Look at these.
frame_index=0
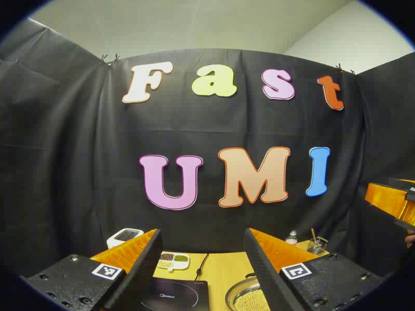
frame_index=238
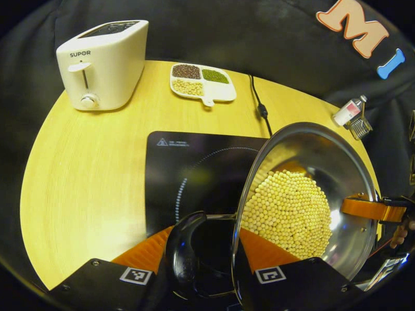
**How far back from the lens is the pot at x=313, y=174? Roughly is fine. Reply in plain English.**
Close to 9 in.

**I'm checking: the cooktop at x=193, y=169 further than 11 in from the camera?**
Nope.

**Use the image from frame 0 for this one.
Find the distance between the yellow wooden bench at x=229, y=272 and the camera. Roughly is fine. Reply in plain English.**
It's 22 in away.

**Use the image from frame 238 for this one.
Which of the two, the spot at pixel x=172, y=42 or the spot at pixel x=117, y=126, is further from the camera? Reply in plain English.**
It would be the spot at pixel x=172, y=42.

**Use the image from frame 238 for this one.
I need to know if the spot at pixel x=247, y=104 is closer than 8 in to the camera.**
Nope.

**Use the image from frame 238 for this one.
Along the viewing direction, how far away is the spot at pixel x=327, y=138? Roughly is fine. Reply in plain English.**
It's 7 in away.

